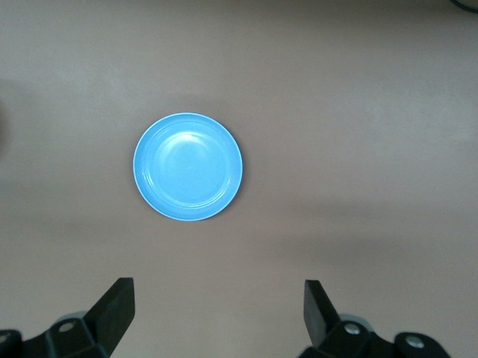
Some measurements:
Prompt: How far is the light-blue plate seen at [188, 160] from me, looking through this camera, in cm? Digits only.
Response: 54.2

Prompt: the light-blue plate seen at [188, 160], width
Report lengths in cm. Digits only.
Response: 20.1

